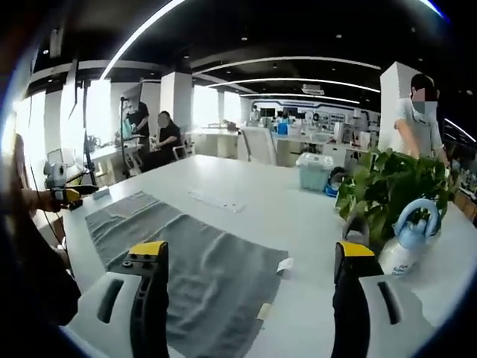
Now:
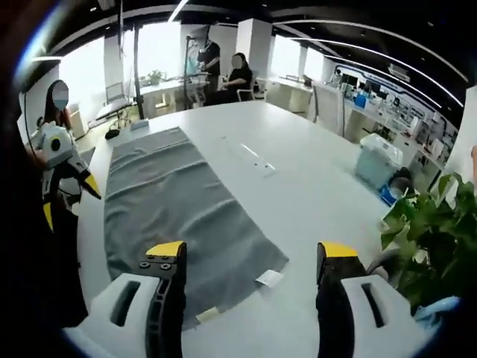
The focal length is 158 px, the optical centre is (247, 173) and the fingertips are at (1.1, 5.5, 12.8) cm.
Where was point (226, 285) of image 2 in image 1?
[261, 285]
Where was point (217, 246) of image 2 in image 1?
[238, 265]
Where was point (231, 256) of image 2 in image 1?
[251, 267]
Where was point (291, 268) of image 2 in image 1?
[293, 254]
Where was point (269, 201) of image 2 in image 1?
[251, 225]
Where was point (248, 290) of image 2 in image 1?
[277, 280]
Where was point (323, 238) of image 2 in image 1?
[304, 233]
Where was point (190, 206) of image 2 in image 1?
[196, 249]
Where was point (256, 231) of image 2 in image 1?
[256, 245]
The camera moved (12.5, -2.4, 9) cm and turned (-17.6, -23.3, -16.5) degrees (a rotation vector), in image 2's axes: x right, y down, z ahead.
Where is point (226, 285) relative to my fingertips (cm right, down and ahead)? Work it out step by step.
Same point in image 1: (261, 285)
Lens distortion: large, but it mostly cancels out here
With the camera's turn undone = (261, 285) rotated by (17.6, 23.3, 16.5) degrees = (298, 237)
Shift in x = 298 - 226 = 72 px
Pixels from centre = 298 - 247 = 51 px
Depth = (focal length × move right - pixels from centre × move ahead) / shift = (158 × 12.5 - 51 × 9) / 72 = (1975 - 459) / 72 = 1516 / 72 = 21.1 cm
Right of the camera ≈ -3.5 cm
Down from the camera ≈ 18.5 cm
From the fingertips = (right, down, depth) - fingertips = (-3.5, 18.5, 21.1) - (1.1, 5.5, 12.8) = (-4.6, 13.0, 8.3) cm
Between the fingers? no
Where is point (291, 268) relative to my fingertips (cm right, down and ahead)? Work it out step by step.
Same point in image 1: (293, 254)
Lens distortion: too large to triangulate
Estimated depth ≈ 24.1 cm
Right of the camera ≈ 8.1 cm
Down from the camera ≈ 17.4 cm
From the fingertips = (right, down, depth) - fingertips = (8.1, 17.4, 24.1) - (1.1, 5.5, 12.8) = (7.0, 11.9, 11.3) cm
Between the fingers? no
